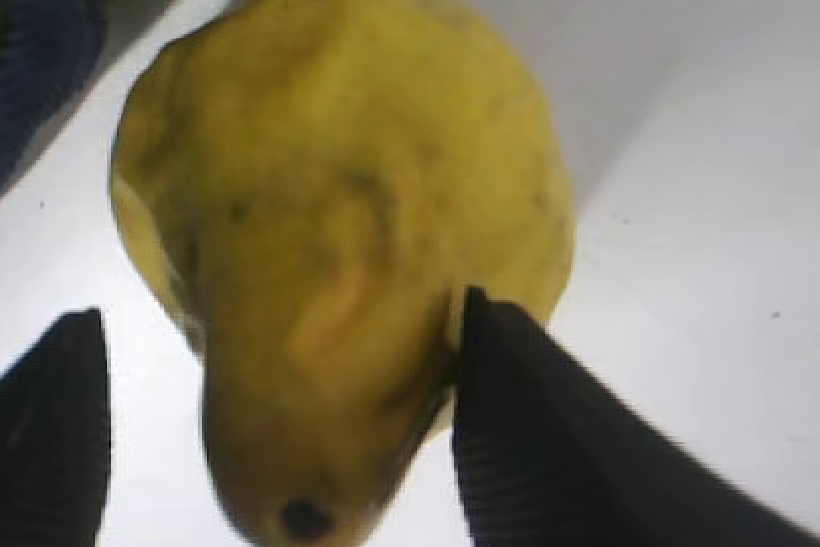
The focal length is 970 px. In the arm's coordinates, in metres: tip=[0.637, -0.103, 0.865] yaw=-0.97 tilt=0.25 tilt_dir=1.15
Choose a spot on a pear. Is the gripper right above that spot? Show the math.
Pear: at (338, 271)
Where the gripper would land: (284, 376)
Gap right in the image ~ 0.007 m
Gap up in the image ~ 0.015 m
Image right, in the arm's axes = (cos(yaw), sin(yaw)) = (cos(-0.97), sin(-0.97)) = (0.565, -0.825)
Image up, in the arm's axes = (-sin(yaw), cos(yaw)) = (0.825, 0.565)
Move = gap right * image right + gap up * image up = 0.007 * (0.565, -0.825) + 0.015 * (0.825, 0.565) = (0.016, 0.003) m
New position = tip + move = (0.637, -0.103) + (0.016, 0.003) = (0.653, -0.100) m
Distance to move = sqrt(0.016**2 + 0.003**2) = 0.016 m
Lined up (within 0.02 m)? 0.016 < 0.02, so yes
